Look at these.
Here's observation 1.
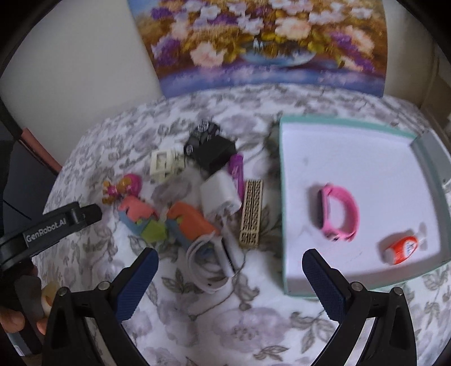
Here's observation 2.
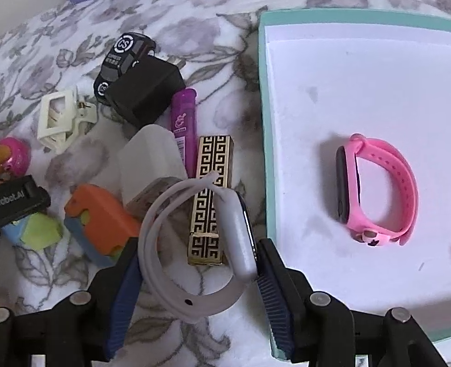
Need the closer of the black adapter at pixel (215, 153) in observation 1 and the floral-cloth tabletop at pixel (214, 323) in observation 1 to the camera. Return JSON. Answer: {"result": "floral-cloth tabletop"}
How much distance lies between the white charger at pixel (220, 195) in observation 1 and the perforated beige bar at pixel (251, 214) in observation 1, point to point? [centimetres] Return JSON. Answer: {"result_cm": 4.1}
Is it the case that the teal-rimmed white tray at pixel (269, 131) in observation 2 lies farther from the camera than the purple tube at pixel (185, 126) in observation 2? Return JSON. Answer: {"result": false}
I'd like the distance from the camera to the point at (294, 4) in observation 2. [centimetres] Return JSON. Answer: {"result_cm": 23.9}
